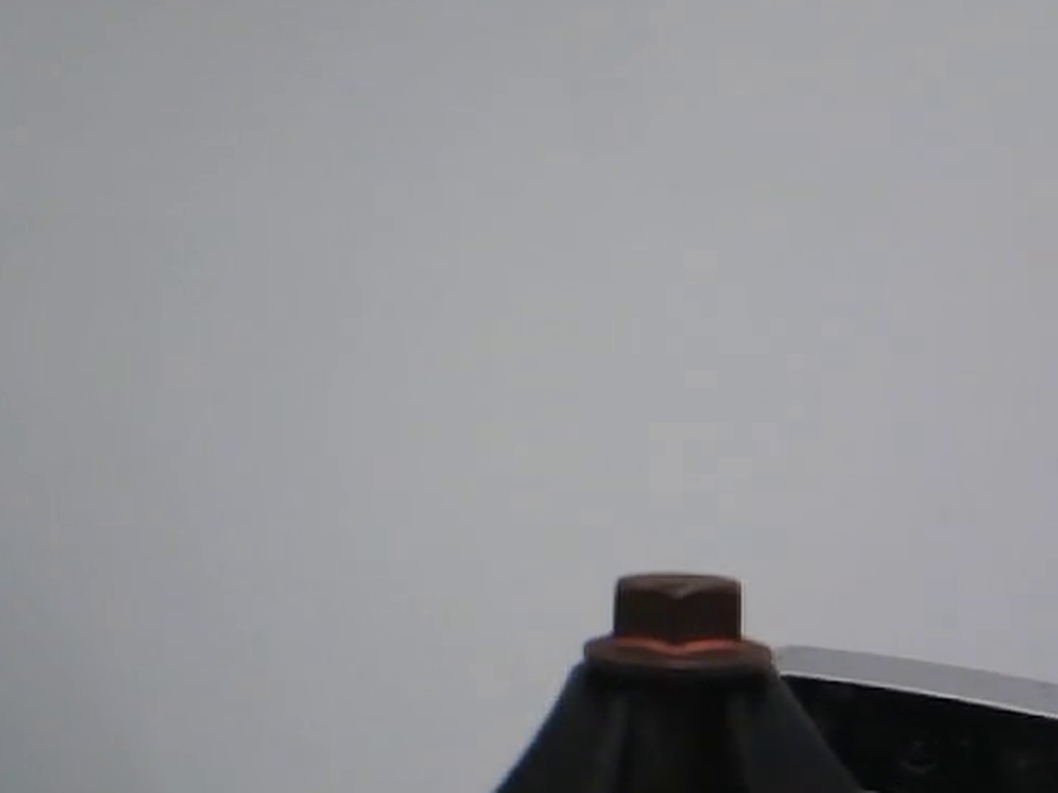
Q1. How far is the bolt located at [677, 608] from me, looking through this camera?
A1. Approx. 11 centimeters

